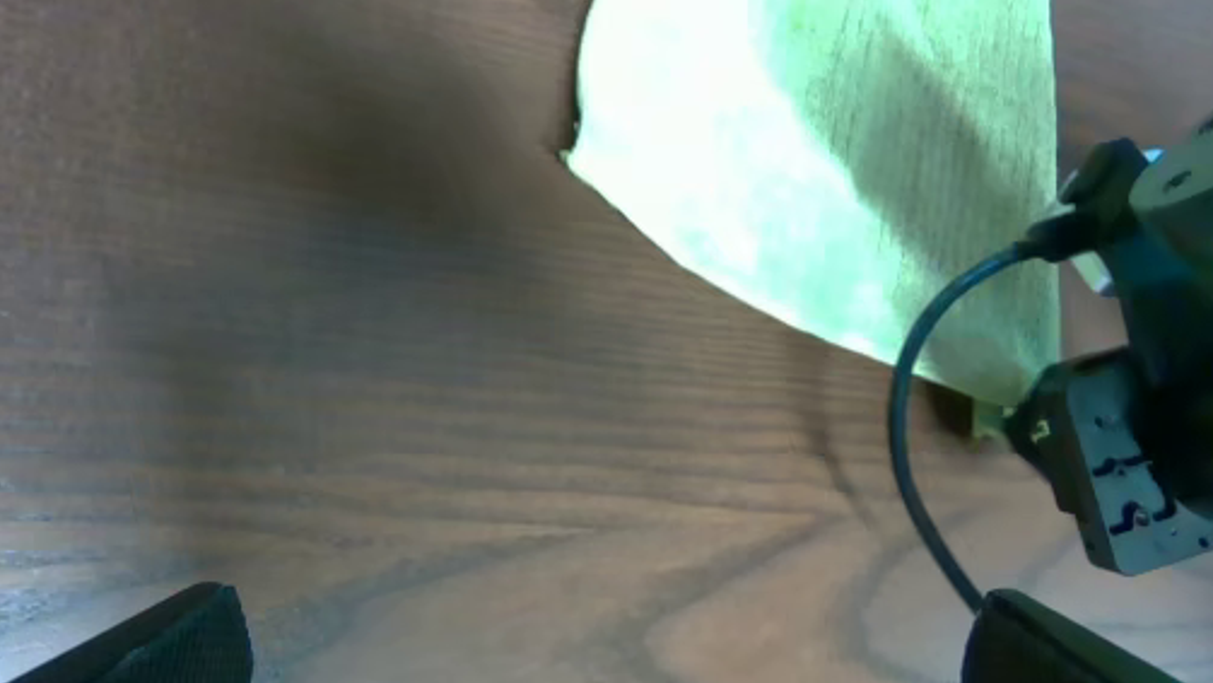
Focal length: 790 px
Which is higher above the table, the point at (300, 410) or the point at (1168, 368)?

The point at (1168, 368)

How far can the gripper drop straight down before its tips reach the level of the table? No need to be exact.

Roughly 142 mm

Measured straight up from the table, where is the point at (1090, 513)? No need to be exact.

Roughly 77 mm

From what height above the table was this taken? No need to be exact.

Roughly 231 mm

